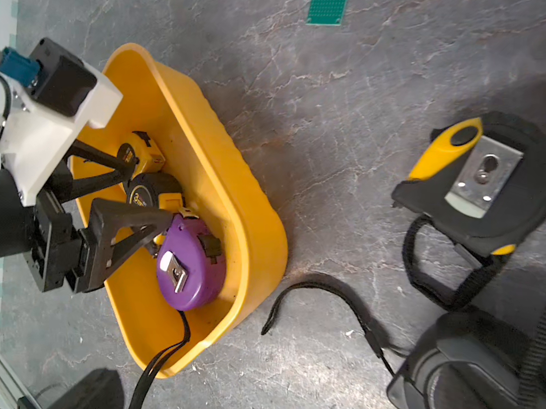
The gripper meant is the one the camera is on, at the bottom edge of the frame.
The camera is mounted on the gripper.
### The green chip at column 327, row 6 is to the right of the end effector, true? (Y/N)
Y.

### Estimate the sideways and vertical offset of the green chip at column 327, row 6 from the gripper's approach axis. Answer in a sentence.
To line the gripper up with the green chip at column 327, row 6 in its own frame, it should move 0.034 meters to the right and 0.096 meters up.

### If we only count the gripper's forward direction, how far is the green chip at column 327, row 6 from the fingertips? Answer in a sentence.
The approach-axis offset between the TCP and the green chip at column 327, row 6 is 0.219 meters.

